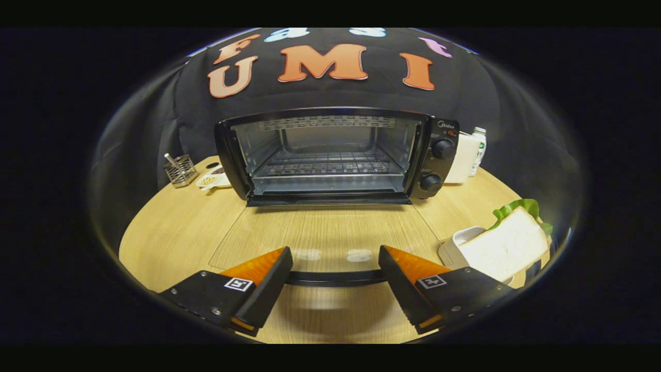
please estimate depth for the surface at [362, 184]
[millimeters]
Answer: I'd estimate 292mm.
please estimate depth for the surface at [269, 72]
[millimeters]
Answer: I'd estimate 538mm.
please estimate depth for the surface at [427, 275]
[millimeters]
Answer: I'd estimate 86mm.
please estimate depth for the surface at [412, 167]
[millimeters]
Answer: I'd estimate 234mm.
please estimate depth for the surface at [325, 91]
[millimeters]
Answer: I'd estimate 623mm.
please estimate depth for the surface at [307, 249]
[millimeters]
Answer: I'd estimate 209mm.
